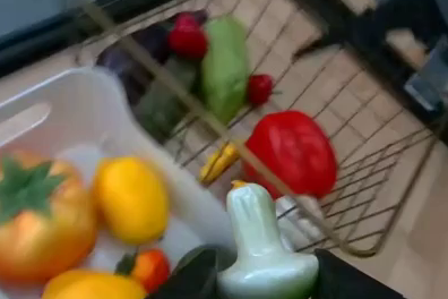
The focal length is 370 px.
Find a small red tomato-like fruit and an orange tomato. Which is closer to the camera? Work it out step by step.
Small red tomato-like fruit: at (187, 39), depth ≈ 33.2 cm
Orange tomato: at (23, 211), depth ≈ 20.2 cm
Compare the depths: 20.2 < 33.2
Answer: orange tomato
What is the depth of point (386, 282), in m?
0.37
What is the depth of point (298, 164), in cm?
29.7
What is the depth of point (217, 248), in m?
0.27
